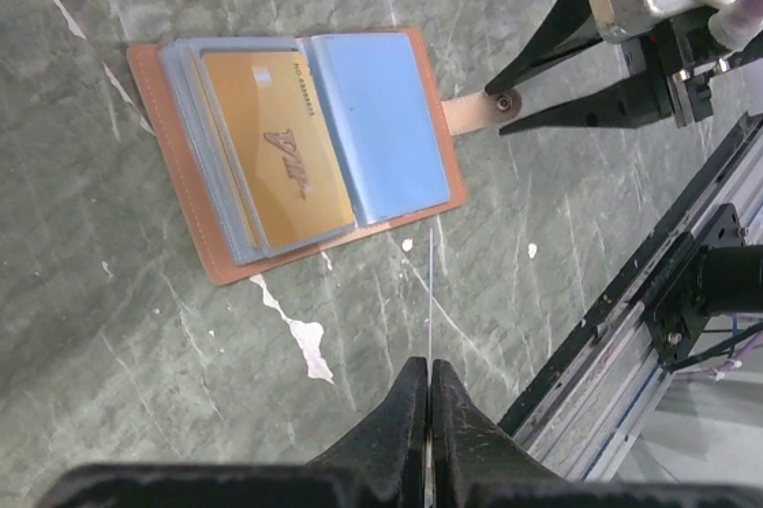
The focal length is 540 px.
Seen from the camera, the gold card located at (265, 89) lies at a depth of 24 cm.
Measured along its longest side, the gold card located at (265, 89) is about 9 cm.
